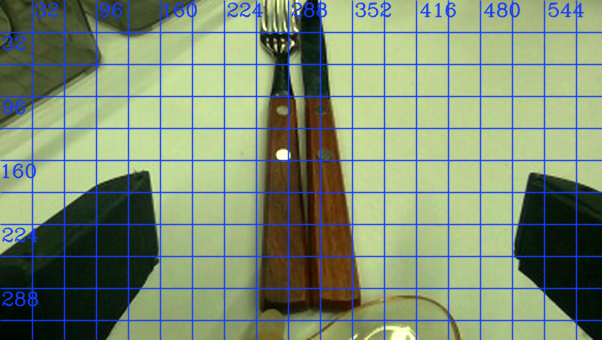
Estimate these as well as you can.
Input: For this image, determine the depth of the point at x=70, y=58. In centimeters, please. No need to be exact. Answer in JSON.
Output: {"result_cm": 18}
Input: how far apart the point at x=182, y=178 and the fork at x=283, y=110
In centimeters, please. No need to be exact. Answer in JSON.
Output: {"result_cm": 5}
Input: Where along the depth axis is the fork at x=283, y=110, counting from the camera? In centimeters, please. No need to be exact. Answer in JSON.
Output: {"result_cm": 17}
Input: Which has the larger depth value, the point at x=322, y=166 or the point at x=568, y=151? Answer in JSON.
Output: {"result": "point at x=568, y=151"}
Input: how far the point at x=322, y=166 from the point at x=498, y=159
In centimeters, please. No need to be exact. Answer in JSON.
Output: {"result_cm": 9}
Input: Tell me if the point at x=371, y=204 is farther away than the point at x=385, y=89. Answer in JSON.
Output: {"result": false}
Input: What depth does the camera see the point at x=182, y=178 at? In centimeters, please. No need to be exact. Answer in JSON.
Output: {"result_cm": 16}
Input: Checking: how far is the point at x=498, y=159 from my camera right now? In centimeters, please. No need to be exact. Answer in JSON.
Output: {"result_cm": 18}
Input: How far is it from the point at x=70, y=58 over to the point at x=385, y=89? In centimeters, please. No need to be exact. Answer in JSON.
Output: {"result_cm": 16}
